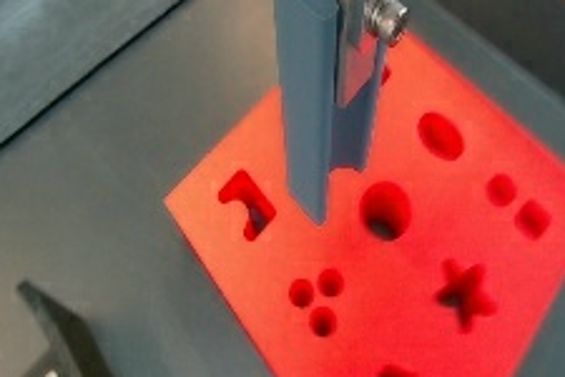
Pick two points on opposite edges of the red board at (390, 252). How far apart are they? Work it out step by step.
True size ≈ 22.8 cm
Endpoints: (273, 370), (517, 126)
Size in pixels = √((517 - 273)² + (370 - 126)²) = 345 px
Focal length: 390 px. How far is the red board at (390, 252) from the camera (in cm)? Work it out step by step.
Distance from the camera = focal length × true size / size in pixels = 390 × 22.8 / 345 = 25.8 cm
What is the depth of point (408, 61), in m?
0.338
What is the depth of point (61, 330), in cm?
25.0
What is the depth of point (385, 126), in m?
0.311
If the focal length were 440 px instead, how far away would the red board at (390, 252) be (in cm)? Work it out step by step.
Distance from the camera = focal length × true size / size in pixels = 440 × 22.8 / 345 = 29.1 cm
